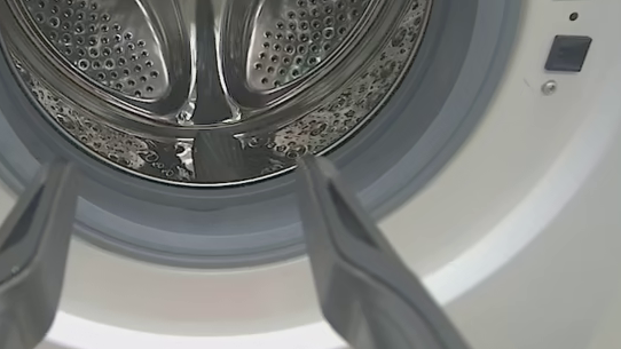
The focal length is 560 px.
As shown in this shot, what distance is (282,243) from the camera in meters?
0.38

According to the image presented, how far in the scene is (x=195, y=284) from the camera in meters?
0.39

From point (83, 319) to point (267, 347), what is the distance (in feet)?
0.43

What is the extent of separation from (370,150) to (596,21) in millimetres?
139

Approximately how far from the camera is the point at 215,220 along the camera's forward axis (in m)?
0.37

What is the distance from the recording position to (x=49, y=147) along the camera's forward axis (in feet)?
1.10

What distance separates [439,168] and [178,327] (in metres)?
0.21

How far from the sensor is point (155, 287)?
1.263 ft

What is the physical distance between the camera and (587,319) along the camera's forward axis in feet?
1.50

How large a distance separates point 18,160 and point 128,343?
0.16m

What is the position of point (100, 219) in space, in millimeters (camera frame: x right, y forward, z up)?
(-132, 344, -30)

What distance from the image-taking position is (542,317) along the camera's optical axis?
448 millimetres

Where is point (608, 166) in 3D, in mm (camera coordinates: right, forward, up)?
(172, 378, 6)

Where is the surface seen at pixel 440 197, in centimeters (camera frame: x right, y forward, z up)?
(7.9, 38.8, -1.4)

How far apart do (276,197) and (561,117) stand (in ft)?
0.57

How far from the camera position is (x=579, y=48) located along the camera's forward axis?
13.63 inches

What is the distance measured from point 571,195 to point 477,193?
0.171 feet

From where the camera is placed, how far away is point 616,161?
1.240ft
